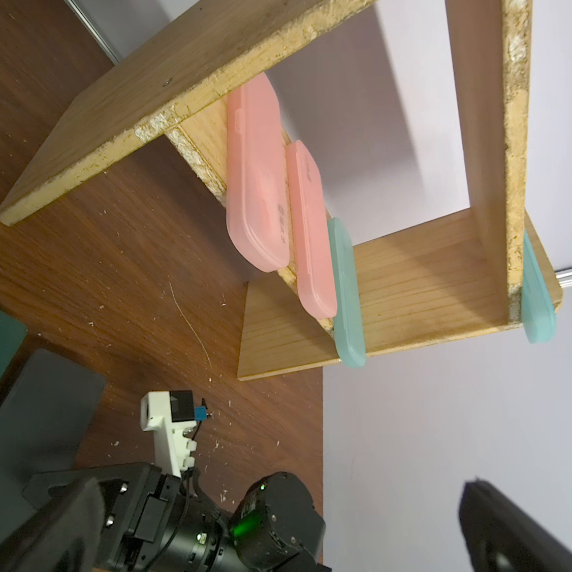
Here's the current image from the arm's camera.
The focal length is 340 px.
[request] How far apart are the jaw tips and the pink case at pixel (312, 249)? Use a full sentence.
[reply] The distance from the fingertips to the pink case at pixel (312, 249) is 304 mm.
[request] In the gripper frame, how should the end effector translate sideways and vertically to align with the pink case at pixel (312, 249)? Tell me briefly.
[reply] It's 24 mm right and 44 mm down.
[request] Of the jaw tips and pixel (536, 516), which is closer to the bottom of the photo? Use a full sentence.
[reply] Pixel (536, 516) is closer to the bottom edge than the jaw tips.
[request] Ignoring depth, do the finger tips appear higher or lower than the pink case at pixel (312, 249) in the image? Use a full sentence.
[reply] In the image, the finger tips appear lower than the pink case at pixel (312, 249).
